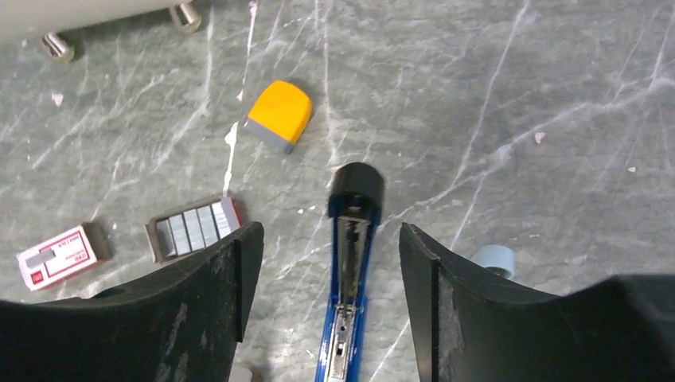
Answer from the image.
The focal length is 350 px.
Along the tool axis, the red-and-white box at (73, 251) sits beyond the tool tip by 2.7in.
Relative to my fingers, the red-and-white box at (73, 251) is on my left.
